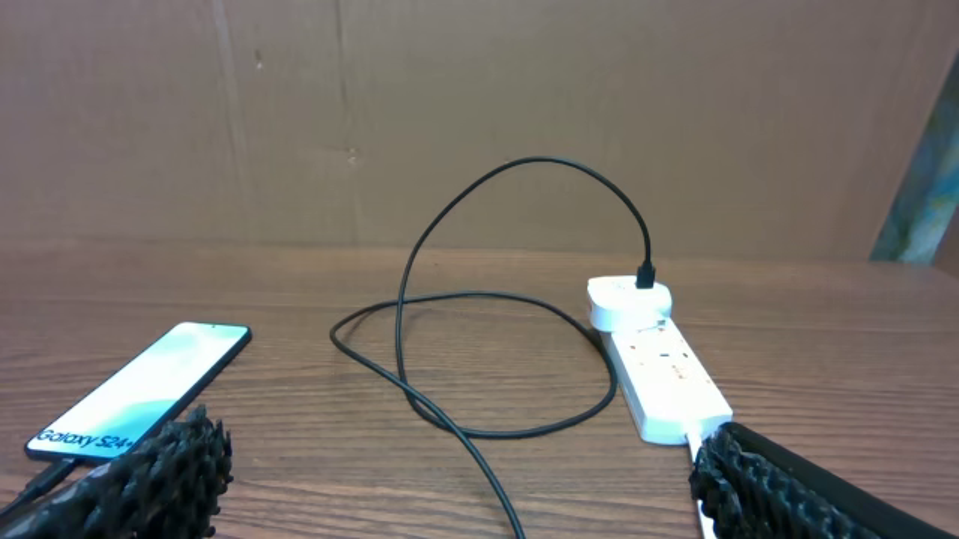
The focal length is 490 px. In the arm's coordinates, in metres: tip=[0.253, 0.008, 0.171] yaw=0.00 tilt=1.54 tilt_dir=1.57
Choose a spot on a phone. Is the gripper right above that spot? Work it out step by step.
Phone: pixel (144, 396)
Spot straight below the gripper: below the picture
Error right in the picture ≈ -0.249 m
Error up in the picture ≈ 0.210 m
Picture right, in the arm's axes = (cos(yaw), sin(yaw)) = (cos(0.00), sin(0.00)) = (1.000, 0.000)
Picture up, in the arm's axes = (-sin(yaw), cos(yaw)) = (0.000, 1.000)
Move = error right × picture right + error up × picture up = -0.249 × (1.000, 0.000) + 0.210 × (0.000, 1.000) = (-0.249, 0.210) m
Goal = tip + move = (0.253, 0.008) + (-0.249, 0.210) = (0.004, 0.218) m
Distance to move = √((-0.249)² + 0.210²) = 0.326 m
Lined up (within 0.02 m)? 0.326 ≥ 0.02, so no
